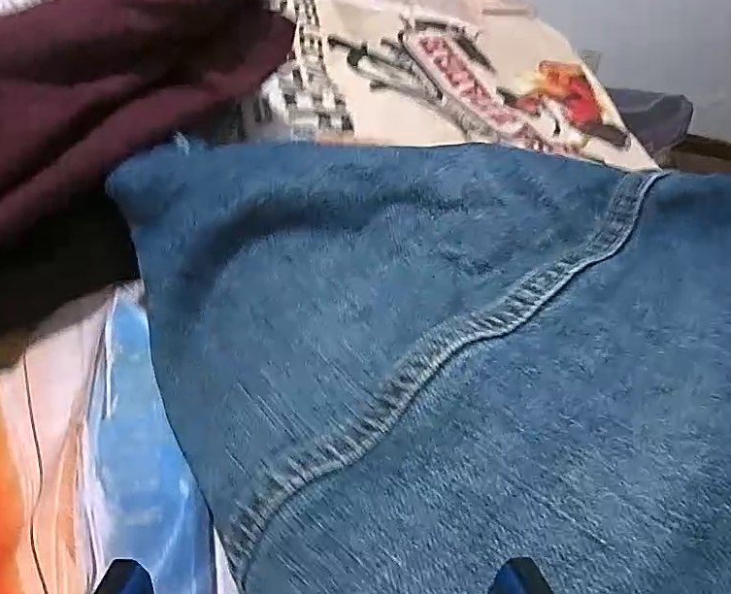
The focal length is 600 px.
the point at [460, 350] depth (from camera): 17.7 cm.
measured distance the point at [582, 75] to the point at [175, 59]: 60.5 cm.
the point at [582, 75] z distance from camera: 69.6 cm.
distance from camera to the point at [175, 59]: 24.4 cm.
the point at [681, 120] depth (from camera): 144.4 cm.
depth reading for the point at [164, 34]: 23.2 cm.
the point at [363, 13] camera depth: 60.4 cm.
point-to-point distance the point at [363, 13]–the point at [681, 120]: 122.2 cm.
